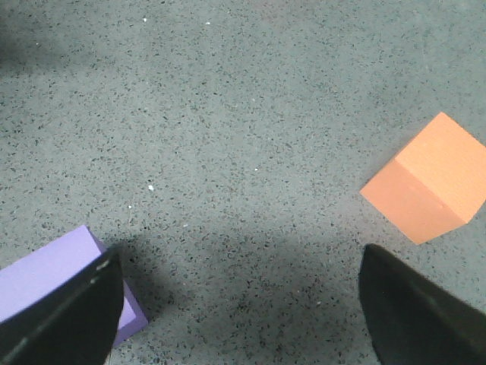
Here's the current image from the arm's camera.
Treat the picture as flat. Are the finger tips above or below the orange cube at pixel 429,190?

In the picture, the finger tips are below the orange cube at pixel 429,190.

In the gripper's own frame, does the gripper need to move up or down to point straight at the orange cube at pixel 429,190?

Move down.

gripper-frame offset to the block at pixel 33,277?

It's 11.1 centimeters to the left, 4.7 centimeters down and 6.5 centimeters forward.

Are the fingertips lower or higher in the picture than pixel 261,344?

The fingertips are higher in the picture.

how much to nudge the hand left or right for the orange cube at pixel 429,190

11.9 centimeters to the right, approximately.

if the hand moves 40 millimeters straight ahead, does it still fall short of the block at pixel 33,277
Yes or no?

yes

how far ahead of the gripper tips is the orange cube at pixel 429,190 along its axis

12.9 centimeters ahead.

